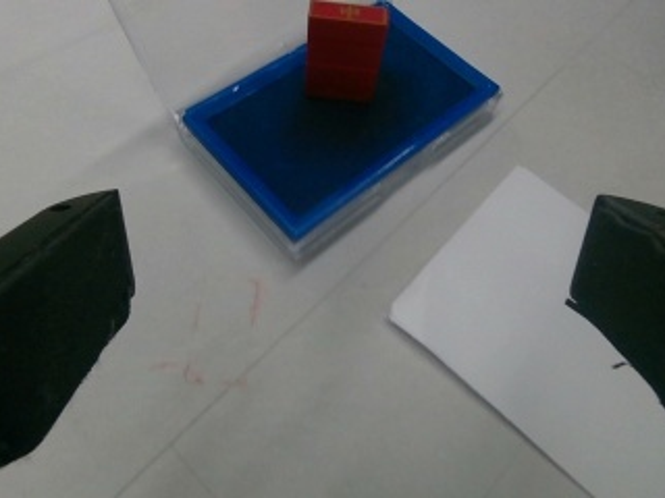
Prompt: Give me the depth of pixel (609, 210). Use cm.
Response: 8.0 centimetres

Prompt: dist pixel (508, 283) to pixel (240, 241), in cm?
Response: 11.6 centimetres

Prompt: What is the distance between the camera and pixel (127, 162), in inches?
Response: 8.2 inches

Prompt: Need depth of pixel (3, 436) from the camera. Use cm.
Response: 5.9 centimetres

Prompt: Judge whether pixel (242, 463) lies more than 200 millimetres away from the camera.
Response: No

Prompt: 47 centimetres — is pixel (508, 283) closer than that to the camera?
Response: Yes

